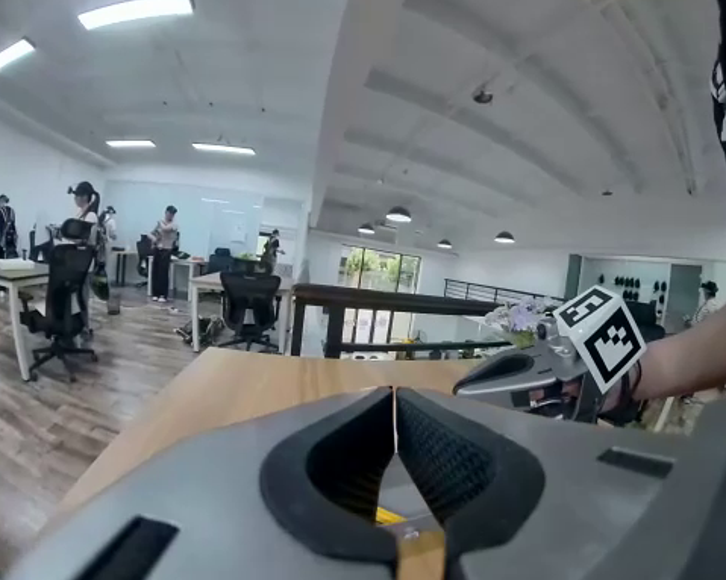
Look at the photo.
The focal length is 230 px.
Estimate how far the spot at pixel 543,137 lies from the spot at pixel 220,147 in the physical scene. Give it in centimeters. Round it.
Straight line: 579cm.
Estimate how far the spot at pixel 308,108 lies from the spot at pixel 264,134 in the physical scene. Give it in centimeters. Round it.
Straight line: 143cm.
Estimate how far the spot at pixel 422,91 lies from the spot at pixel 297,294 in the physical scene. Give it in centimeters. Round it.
Straight line: 362cm.
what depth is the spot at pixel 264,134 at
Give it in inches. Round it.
I'd estimate 165in.
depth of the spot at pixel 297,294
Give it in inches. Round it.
Somewhere near 33in.
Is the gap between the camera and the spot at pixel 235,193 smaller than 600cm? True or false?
true
